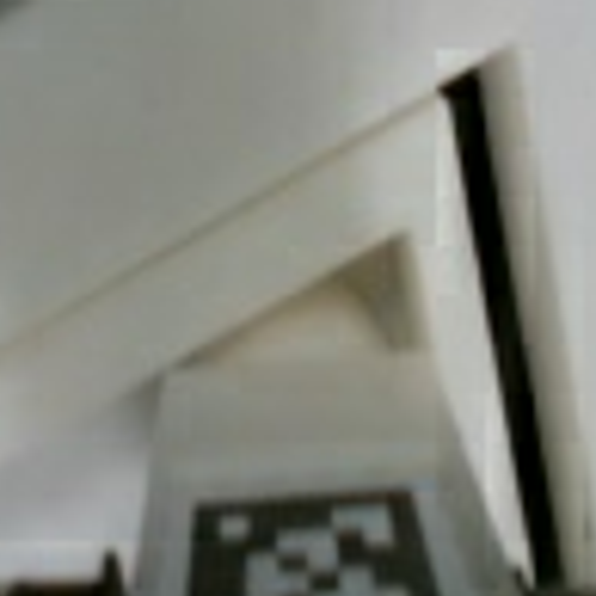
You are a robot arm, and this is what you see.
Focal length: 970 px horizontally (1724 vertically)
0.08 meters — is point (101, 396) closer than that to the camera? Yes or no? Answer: No
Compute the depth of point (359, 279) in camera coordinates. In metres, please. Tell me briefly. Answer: The camera is 0.110 meters from point (359, 279).
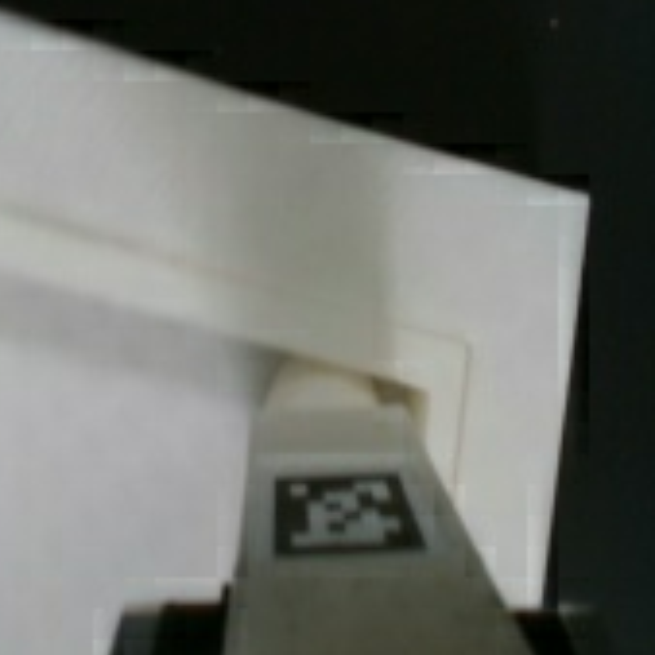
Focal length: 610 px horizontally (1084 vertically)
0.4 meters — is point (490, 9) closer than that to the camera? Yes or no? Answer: Yes
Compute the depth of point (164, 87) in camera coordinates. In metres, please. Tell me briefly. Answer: The camera is 0.120 meters from point (164, 87).
